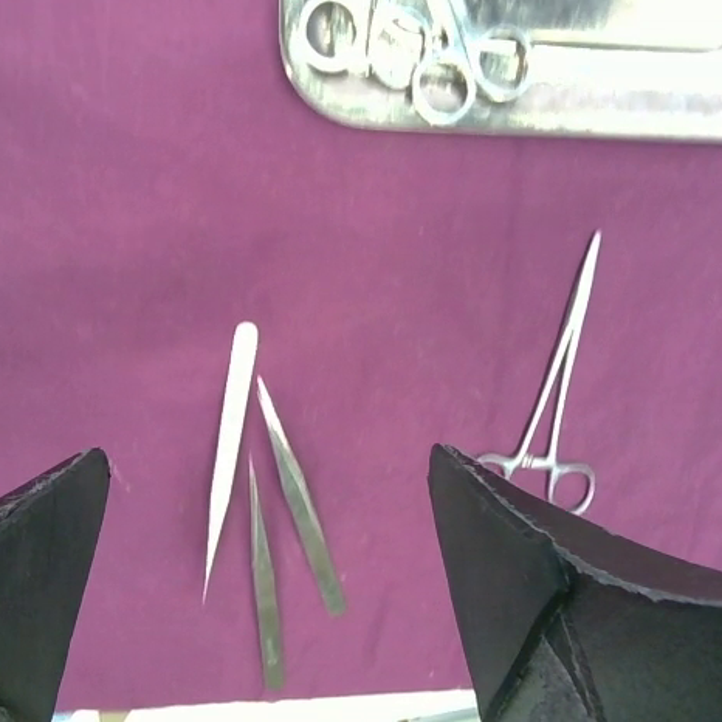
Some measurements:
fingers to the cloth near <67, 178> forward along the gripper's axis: 13.6 cm.
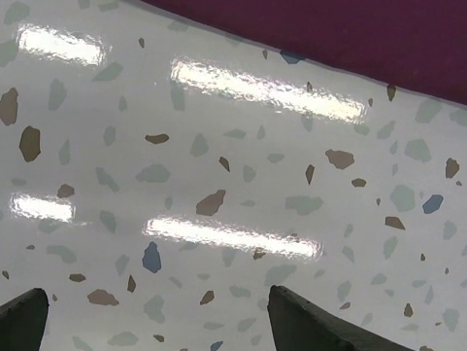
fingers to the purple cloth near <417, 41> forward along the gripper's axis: 14.9 cm.
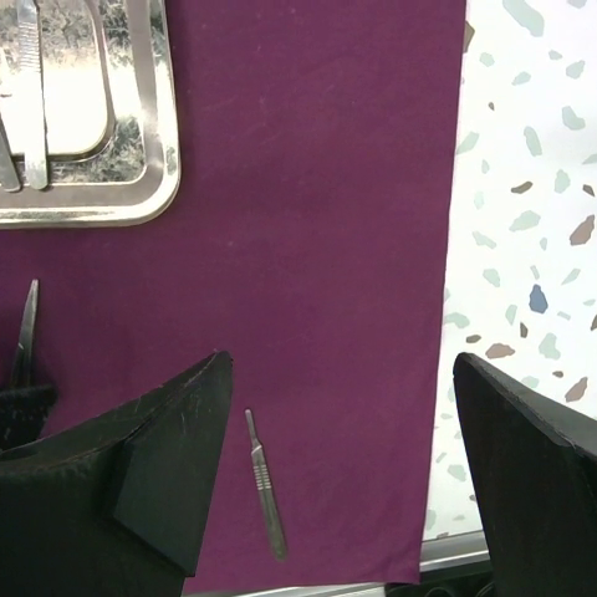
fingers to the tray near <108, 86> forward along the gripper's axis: 17.9 cm.
